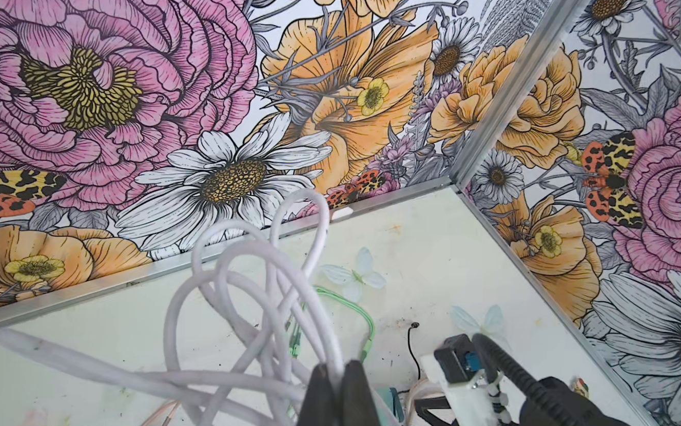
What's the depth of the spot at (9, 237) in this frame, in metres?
It's 0.431 m away.
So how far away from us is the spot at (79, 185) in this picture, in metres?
Approximately 0.421 m.
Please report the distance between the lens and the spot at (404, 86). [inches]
Its depth is about 22.3 in.
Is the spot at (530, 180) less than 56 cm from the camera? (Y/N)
N
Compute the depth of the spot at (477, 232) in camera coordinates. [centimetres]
The depth is 77.0 cm.
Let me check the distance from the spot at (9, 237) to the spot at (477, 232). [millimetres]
Close to 790 mm.
